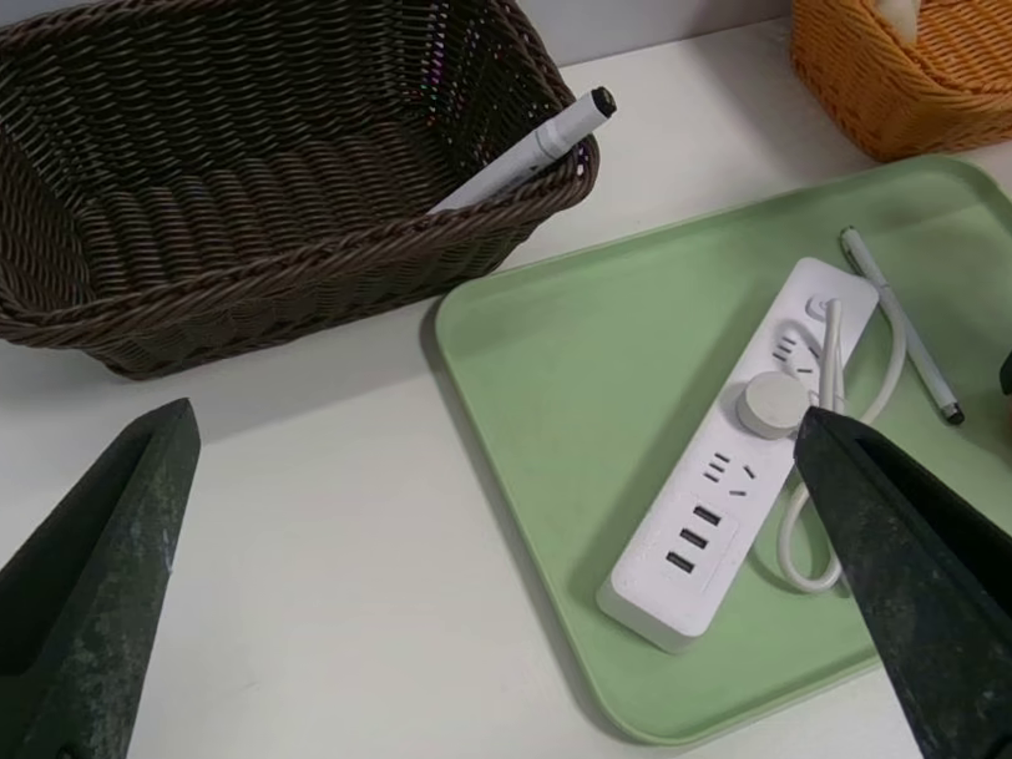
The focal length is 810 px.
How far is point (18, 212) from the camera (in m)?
0.404
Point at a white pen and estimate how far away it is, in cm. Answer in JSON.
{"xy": [856, 253], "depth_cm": 48.3}
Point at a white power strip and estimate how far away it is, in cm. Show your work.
Pixel: (684, 552)
Endpoints: (700, 426), (787, 478)
Span in pixels = √((787 − 700)² + (478 − 426)²) = 101 px
Physical span ≈ 4.8 cm
Depth = focal length × physical span / span in pixels = 810 × 4.8 / 101 = 38.5 cm
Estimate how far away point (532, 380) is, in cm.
44.4
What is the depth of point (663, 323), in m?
0.464
